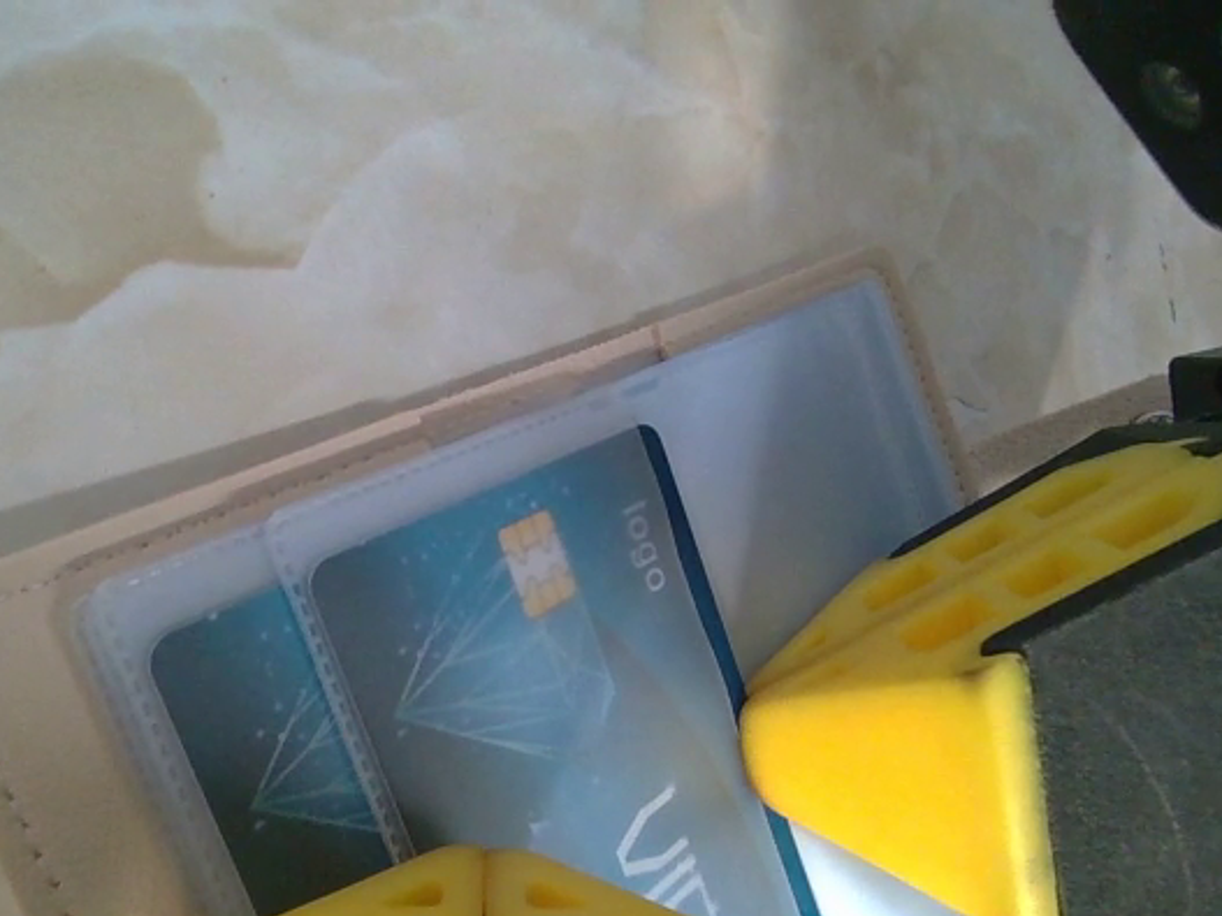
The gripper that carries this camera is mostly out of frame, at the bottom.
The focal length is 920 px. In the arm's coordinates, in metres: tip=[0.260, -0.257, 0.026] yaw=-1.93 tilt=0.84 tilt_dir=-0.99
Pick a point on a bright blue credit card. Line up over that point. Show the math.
Bright blue credit card: pixel (513, 673)
Going straight down, the gripper lands at: (419, 880)
Offset right in the picture ≈ 0.008 m
Offset up in the picture ≈ 0.024 m
Picture right, in the arm's axes = (cos(yaw), sin(yaw)) = (cos(-1.93), sin(-1.93)) = (-0.352, -0.936)
Picture up, in the arm's axes = (-sin(yaw), cos(yaw)) = (0.936, -0.352)
Move = offset right × picture right + offset up × picture up = 0.008 × (-0.352, -0.936) + 0.024 × (0.936, -0.352) = (0.020, -0.016) m
New position = tip + move = (0.260, -0.257) + (0.020, -0.016) = (0.280, -0.273) m
Distance to move = √(0.020² + (-0.016)²) = 0.026 m
Lined up before the move (within 0.02 m)? 0.026 ≥ 0.02, so no
